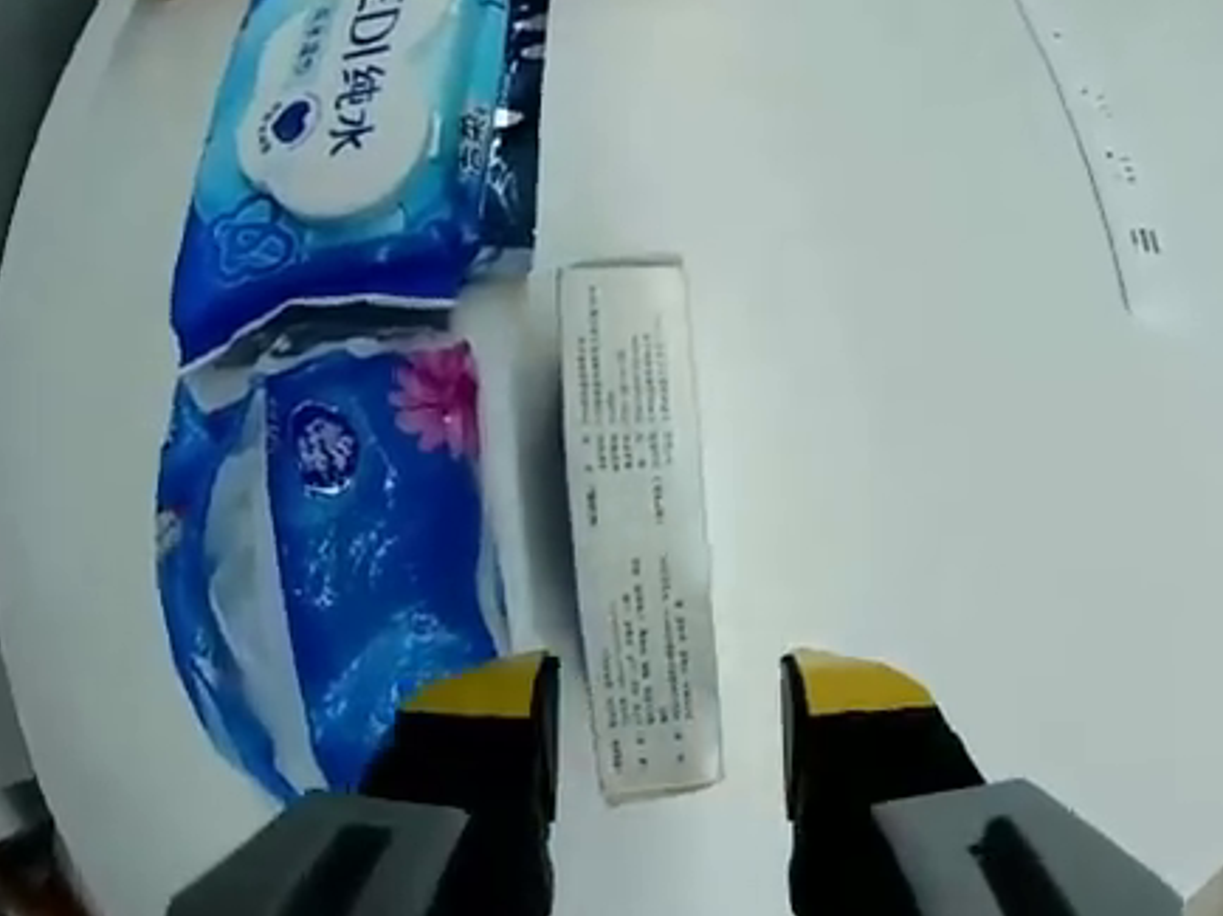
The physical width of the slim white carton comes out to 0.027 m.
